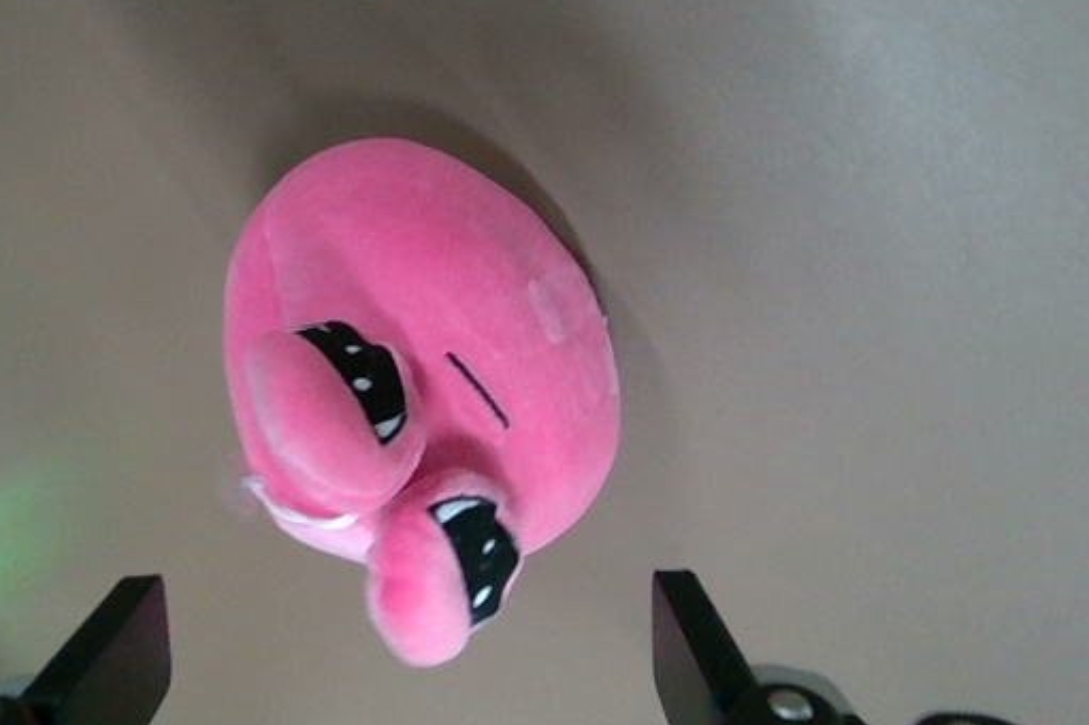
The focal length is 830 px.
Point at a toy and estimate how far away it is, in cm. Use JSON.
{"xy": [425, 395], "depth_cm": 27.4}
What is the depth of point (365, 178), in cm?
31.6
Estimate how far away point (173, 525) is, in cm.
52.2
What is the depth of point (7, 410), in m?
0.534
